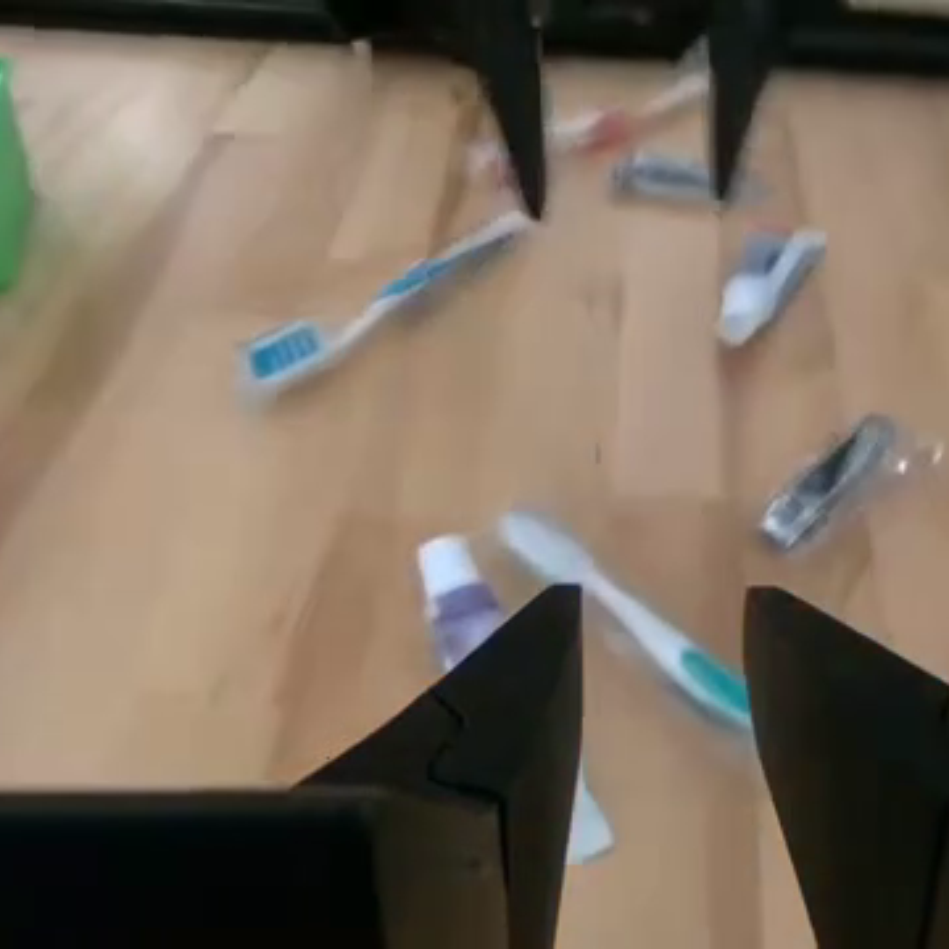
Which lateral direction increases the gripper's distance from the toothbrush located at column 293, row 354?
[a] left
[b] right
[b]

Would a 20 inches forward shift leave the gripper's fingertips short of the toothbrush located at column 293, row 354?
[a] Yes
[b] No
[b]

